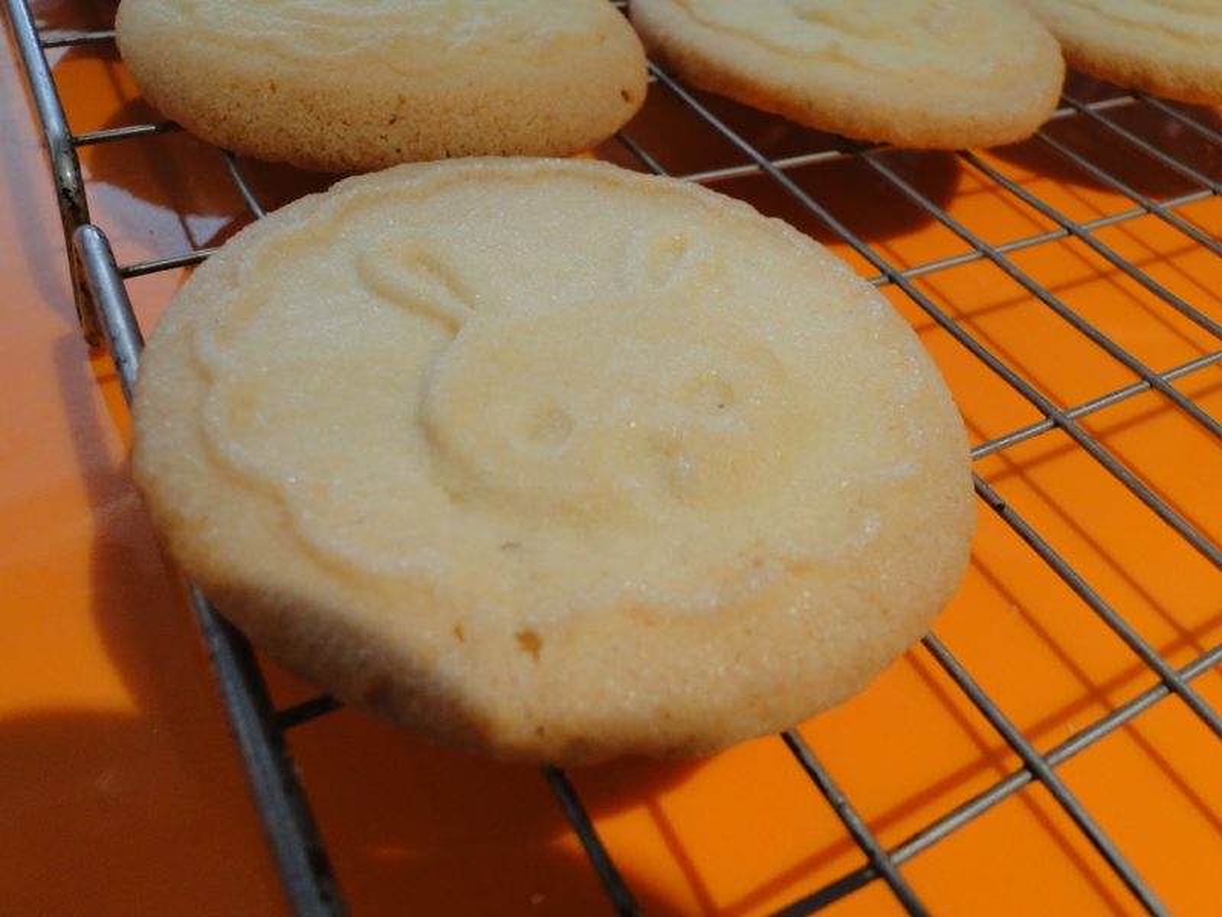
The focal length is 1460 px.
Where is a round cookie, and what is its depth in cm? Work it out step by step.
Location: (555, 459)
Endpoints: (139, 392), (970, 526)
Span in pixels = √((970 − 139)² + (526 − 392)²) = 842 px
Actual span ≈ 6.9 cm
Depth = focal length × actual span ÷ span in pixels = 1460 × 6.9 ÷ 842 = 12.0 cm
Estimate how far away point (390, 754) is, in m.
0.129
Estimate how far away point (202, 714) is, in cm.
12.9
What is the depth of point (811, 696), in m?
0.114
